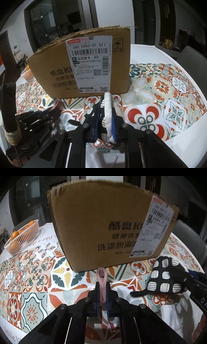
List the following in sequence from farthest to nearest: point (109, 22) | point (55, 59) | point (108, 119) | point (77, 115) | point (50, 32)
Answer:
point (50, 32) > point (109, 22) > point (77, 115) > point (55, 59) > point (108, 119)

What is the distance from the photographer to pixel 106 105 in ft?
0.365

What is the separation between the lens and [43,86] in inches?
6.62

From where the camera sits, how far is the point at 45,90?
180mm

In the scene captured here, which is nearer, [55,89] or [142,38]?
[55,89]

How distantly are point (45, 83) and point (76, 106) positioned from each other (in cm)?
10.2

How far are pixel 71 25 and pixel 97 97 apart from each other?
3.811 m

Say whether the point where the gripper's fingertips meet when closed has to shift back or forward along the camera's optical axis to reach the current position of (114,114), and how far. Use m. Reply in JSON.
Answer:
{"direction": "back", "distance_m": 0.027}

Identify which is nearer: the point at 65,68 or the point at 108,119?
the point at 108,119

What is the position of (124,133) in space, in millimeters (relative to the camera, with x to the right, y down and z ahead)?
(20, 46, 71)

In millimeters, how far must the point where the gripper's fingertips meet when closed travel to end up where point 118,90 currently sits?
73

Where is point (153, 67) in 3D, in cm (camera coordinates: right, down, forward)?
(19.4, -8.3, 26.4)

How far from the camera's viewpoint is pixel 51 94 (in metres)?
0.192

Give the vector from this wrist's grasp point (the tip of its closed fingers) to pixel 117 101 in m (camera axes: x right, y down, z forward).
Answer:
(0.029, -0.008, 0.056)

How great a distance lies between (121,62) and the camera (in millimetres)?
132

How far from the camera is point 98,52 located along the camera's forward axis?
118 mm

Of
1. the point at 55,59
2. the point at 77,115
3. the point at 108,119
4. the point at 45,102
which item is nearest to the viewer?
the point at 108,119

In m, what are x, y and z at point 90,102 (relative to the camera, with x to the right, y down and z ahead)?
(-0.034, 0.033, 0.193)

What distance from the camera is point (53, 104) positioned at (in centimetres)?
20.1

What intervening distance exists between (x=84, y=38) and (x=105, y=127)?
129 mm

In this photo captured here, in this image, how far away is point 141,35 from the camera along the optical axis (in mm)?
2459

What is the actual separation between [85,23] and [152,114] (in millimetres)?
1645

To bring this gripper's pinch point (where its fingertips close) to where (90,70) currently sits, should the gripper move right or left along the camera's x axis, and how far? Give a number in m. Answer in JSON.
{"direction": "left", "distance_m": 0.028}

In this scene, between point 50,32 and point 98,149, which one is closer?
point 98,149

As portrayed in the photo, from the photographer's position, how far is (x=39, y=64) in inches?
4.75

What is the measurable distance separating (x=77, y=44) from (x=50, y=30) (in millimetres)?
1727
